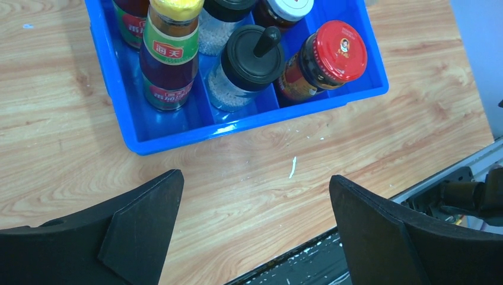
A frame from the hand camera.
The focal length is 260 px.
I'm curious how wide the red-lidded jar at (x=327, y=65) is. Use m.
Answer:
approximately 0.056 metres
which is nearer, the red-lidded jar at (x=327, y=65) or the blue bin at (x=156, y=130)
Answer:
the red-lidded jar
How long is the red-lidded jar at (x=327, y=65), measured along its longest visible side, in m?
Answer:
approximately 0.108 metres
